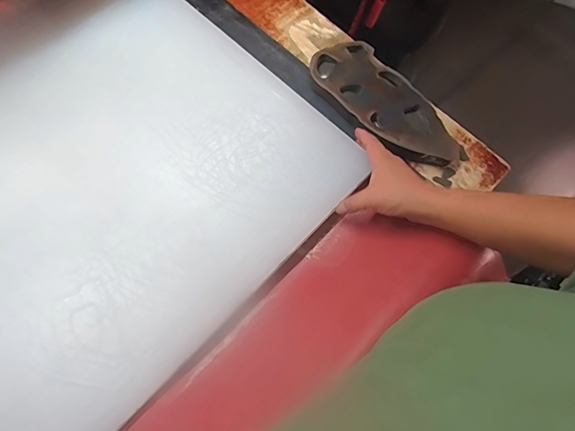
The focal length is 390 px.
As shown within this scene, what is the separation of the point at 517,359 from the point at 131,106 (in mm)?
504

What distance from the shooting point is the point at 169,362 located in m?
0.42

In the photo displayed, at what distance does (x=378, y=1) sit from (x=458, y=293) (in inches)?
38.47

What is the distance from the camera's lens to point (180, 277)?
444 millimetres

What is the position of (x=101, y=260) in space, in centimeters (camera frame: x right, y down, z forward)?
(-21.2, 5.1, 44.1)

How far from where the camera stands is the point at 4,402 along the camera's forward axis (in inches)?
15.31

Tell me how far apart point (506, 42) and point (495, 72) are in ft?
0.42

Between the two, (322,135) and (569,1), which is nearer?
(322,135)

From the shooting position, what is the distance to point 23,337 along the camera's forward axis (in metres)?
0.41

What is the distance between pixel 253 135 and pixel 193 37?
18.7cm

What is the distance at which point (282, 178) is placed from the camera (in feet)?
1.62

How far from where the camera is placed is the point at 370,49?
0.60 metres

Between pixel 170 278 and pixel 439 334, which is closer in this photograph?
pixel 439 334

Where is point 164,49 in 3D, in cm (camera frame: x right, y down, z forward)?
(-17.6, -23.8, 55.5)

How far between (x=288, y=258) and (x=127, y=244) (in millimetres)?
190

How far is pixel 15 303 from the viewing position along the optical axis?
16.49 inches

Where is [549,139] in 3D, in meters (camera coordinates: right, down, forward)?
(1.161, -0.336, 1.717)

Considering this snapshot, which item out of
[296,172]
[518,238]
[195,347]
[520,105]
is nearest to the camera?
[518,238]

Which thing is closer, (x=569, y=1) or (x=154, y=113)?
(x=154, y=113)

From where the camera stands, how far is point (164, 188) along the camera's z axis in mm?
476

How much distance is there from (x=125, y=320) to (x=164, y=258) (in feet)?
0.25

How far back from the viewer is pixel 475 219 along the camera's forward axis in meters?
0.40

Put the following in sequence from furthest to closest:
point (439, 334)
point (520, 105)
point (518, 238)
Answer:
1. point (520, 105)
2. point (518, 238)
3. point (439, 334)
